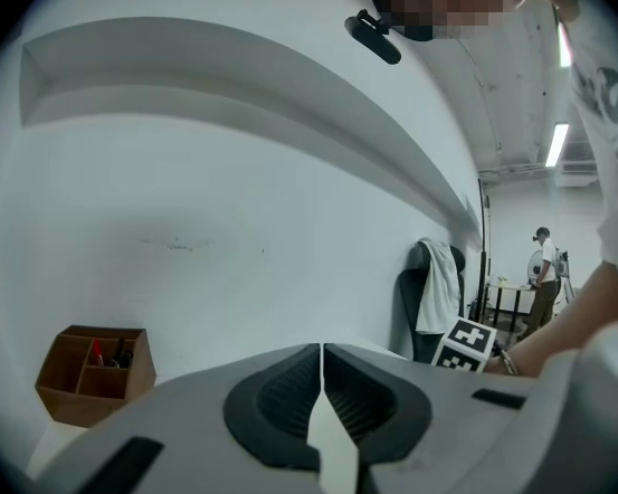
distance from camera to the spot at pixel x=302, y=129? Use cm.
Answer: 45.8 cm
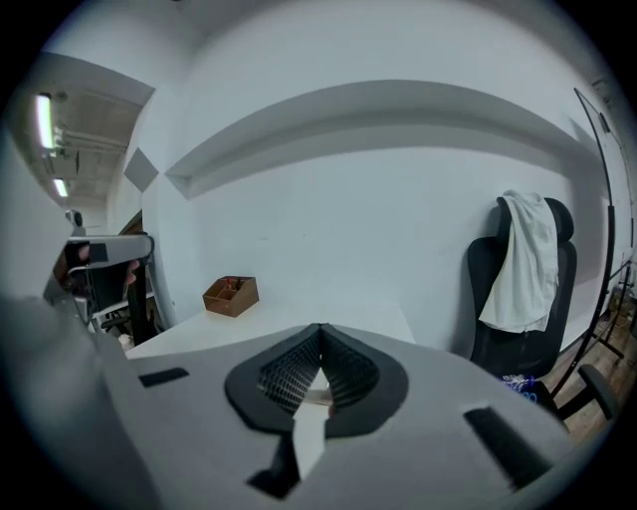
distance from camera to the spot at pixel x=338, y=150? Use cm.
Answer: 49.9 cm
